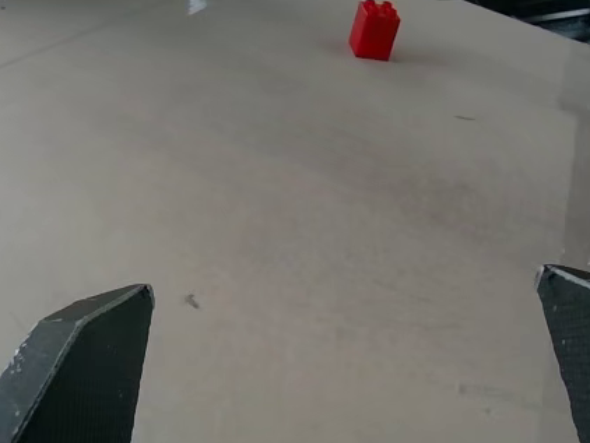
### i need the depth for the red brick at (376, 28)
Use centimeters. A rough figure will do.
The camera is 45cm from the red brick at (376, 28).

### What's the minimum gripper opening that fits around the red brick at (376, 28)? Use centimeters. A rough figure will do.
Looks like 4cm.

